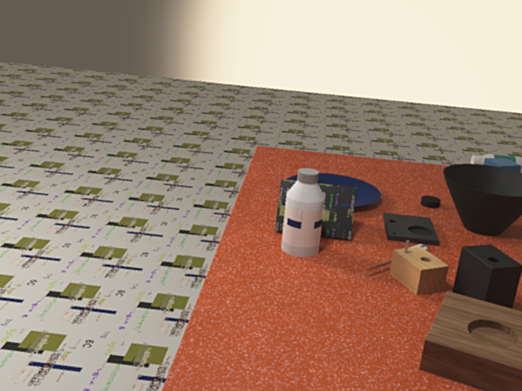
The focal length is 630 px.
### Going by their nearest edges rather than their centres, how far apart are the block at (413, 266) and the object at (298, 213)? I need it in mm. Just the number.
111

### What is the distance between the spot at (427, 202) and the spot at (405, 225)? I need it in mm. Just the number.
138

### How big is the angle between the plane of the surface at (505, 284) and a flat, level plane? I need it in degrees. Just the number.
90

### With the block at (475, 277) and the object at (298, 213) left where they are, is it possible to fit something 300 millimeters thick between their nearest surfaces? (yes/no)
No.

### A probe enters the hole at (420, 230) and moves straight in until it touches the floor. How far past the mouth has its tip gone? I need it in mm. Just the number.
6

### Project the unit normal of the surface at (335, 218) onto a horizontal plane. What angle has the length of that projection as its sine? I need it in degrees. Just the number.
57

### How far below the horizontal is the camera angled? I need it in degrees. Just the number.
20

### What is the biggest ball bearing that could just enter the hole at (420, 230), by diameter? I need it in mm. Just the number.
40

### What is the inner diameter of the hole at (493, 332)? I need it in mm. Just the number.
55

